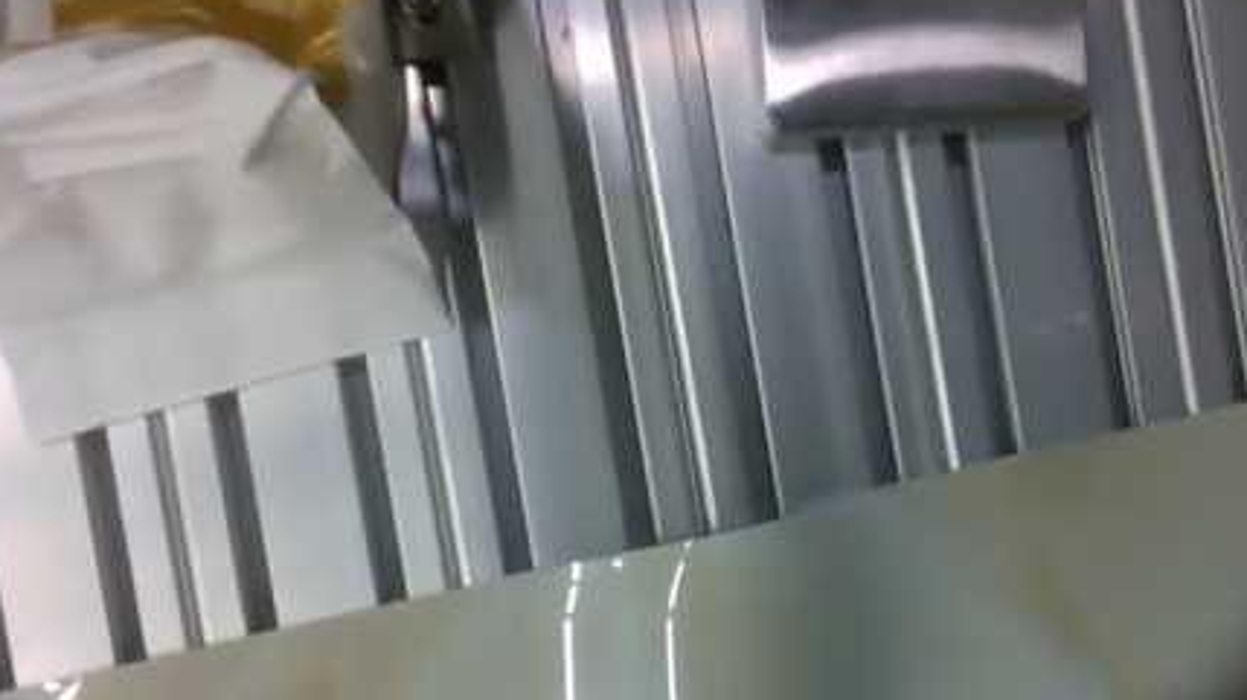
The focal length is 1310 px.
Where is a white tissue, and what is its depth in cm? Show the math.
Pixel: (161, 225)
Edges: (114, 33), (213, 395)
Span in pixels = sqrt((213 - 114)^2 + (395 - 33)^2) = 375 px
Actual span ≈ 10.8 cm
Depth = focal length * actual span / span in pixels = 1310 * 10.8 / 375 = 37.7 cm
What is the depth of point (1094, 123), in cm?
41.4
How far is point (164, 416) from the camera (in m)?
0.397
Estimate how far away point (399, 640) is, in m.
0.400
